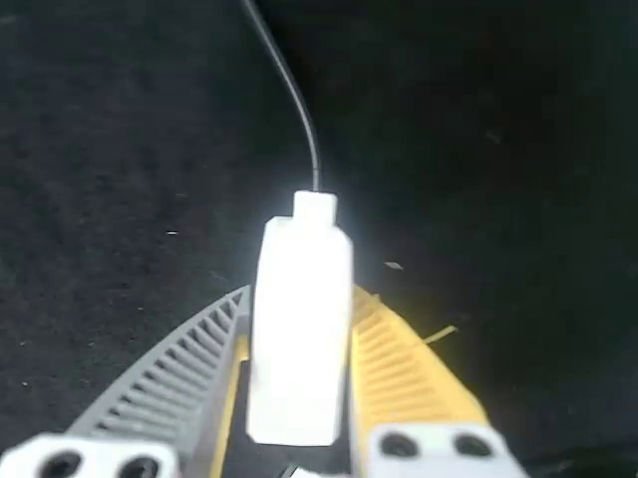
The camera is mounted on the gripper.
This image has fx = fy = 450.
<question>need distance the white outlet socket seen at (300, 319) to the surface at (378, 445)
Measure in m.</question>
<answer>My estimate is 0.036 metres.</answer>
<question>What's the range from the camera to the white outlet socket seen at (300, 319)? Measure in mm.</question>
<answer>The white outlet socket seen at (300, 319) sits about 104 millimetres away.</answer>
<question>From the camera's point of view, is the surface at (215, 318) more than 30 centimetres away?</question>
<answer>No.</answer>
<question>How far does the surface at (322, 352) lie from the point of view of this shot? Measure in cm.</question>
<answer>Estimated at 10.4 centimetres.</answer>
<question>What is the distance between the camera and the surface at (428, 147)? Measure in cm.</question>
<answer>About 11.9 centimetres from the camera.</answer>
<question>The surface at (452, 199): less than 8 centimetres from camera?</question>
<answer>No.</answer>
